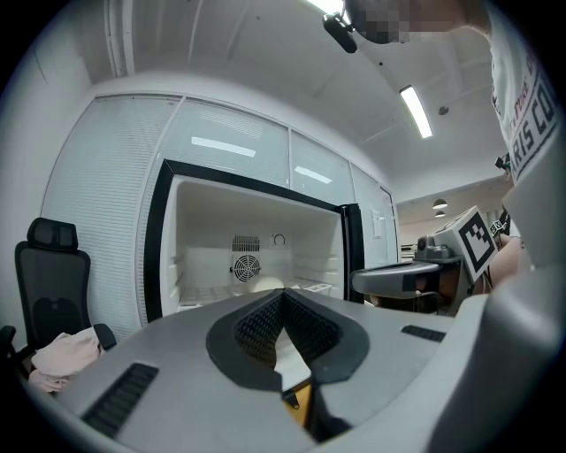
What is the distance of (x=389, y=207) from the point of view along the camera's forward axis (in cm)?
262.6

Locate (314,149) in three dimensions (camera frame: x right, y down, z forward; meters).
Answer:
(0.372, -0.886, 1.410)

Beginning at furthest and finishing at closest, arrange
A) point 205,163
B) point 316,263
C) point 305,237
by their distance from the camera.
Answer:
point 205,163 > point 305,237 > point 316,263

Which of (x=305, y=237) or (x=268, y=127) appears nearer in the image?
(x=305, y=237)

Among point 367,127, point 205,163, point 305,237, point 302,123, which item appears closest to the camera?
point 305,237

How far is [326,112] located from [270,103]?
116.3cm

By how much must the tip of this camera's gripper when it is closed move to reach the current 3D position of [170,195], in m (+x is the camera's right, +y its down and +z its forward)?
(-0.150, -0.091, 0.028)

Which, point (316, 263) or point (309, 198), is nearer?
point (309, 198)

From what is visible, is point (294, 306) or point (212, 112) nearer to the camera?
point (294, 306)

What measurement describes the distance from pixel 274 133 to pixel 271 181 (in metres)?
0.565

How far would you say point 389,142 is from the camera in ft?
6.588

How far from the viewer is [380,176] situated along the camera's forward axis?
2.469 m

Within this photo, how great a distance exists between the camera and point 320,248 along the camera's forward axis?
37.3cm

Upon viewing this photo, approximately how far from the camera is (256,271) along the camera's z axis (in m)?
0.386

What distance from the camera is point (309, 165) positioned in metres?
1.321

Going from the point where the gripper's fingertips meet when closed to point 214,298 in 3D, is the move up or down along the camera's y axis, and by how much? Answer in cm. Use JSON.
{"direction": "down", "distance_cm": 8.9}

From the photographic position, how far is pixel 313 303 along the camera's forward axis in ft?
0.260

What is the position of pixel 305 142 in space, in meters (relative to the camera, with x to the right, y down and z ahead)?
(0.260, -0.928, 1.356)

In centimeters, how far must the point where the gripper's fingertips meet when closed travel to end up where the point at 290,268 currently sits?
37.1

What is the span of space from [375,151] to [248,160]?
281.1 cm

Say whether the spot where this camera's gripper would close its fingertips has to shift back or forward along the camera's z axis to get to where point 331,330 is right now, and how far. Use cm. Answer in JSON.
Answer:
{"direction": "back", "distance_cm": 5.1}

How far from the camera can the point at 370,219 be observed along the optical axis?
6.121ft

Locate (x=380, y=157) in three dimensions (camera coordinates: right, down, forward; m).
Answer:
(2.203, -1.508, 2.411)

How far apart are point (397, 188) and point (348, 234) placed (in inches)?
152.31

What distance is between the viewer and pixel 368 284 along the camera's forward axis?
0.405 feet

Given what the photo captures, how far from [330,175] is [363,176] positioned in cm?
99.5

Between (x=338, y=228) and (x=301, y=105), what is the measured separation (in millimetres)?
2017
